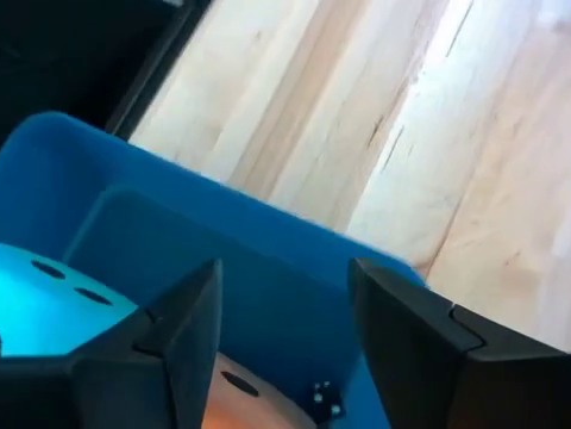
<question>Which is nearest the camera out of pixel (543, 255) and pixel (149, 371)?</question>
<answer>I'd say pixel (149, 371).</answer>
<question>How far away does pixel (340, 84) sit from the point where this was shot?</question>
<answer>Approximately 227 mm.</answer>
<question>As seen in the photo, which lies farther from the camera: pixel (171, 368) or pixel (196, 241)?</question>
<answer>Pixel (196, 241) lies farther out.</answer>
